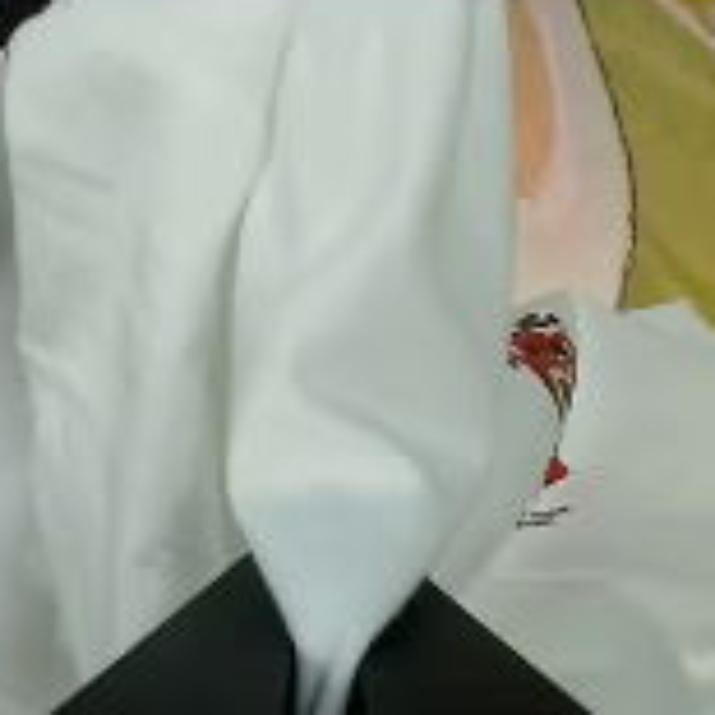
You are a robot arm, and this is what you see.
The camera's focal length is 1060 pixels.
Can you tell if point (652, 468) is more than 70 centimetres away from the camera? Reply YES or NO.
NO
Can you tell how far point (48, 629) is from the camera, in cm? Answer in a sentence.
Point (48, 629) has a depth from the camera of 45.3 centimetres.
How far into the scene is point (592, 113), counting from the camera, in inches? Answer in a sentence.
Point (592, 113) has a depth from the camera of 23.1 inches.
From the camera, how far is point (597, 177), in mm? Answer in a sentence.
The range from the camera to point (597, 177) is 555 millimetres.
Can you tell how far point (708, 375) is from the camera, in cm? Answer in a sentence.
Point (708, 375) has a depth from the camera of 44.2 centimetres.
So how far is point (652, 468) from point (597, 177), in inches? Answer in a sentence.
A straight line from point (652, 468) to point (597, 177) would be 7.4 inches long.
